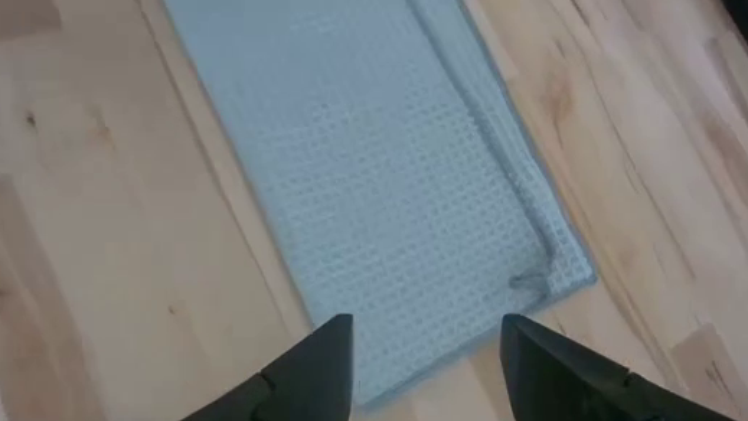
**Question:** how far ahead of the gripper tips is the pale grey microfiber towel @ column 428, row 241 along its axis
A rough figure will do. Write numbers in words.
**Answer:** seven inches

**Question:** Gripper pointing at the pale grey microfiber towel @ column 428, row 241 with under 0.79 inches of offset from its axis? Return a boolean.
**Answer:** false

